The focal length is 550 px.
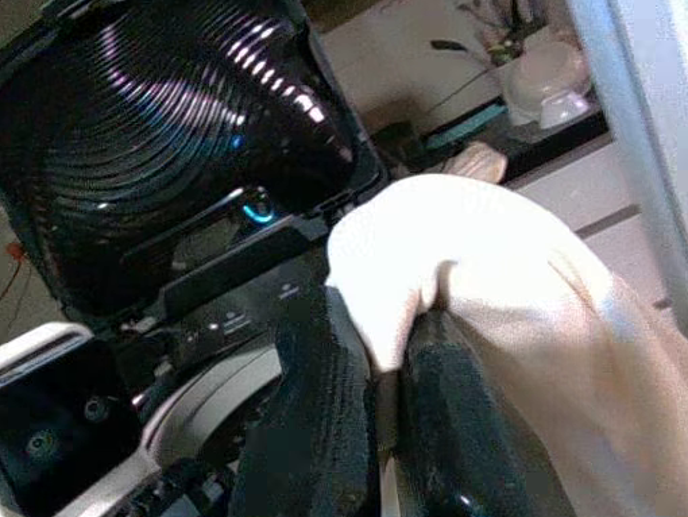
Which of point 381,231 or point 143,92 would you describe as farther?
point 143,92

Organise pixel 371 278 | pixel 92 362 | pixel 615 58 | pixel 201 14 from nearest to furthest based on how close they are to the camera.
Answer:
pixel 371 278, pixel 92 362, pixel 615 58, pixel 201 14

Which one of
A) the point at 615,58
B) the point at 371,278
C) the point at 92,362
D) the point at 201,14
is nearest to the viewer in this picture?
the point at 371,278

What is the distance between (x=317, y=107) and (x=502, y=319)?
0.620m

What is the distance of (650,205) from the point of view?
29.1cm

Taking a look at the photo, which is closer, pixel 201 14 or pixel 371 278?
pixel 371 278

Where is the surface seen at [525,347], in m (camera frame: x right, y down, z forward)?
(0.032, 0.016, 0.097)

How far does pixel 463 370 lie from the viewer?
2.92 inches

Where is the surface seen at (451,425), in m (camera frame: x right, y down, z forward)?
(0.013, 0.020, 0.066)

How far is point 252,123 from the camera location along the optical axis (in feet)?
2.248

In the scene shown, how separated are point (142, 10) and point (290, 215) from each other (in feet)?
1.000

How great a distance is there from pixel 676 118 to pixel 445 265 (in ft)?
0.732

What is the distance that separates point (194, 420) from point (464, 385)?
752 mm

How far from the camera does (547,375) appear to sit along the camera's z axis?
0.097m

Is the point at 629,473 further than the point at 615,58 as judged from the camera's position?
No

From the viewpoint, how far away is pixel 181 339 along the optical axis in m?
0.766

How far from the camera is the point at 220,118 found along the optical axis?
68.2 cm

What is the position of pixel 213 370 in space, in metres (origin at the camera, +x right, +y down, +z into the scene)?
(-0.191, 0.163, 0.785)

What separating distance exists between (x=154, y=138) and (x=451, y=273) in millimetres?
671

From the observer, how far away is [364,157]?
2.309 ft

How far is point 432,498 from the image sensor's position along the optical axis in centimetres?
6.2

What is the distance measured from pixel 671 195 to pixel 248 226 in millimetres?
539

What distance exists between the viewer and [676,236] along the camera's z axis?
0.946 ft
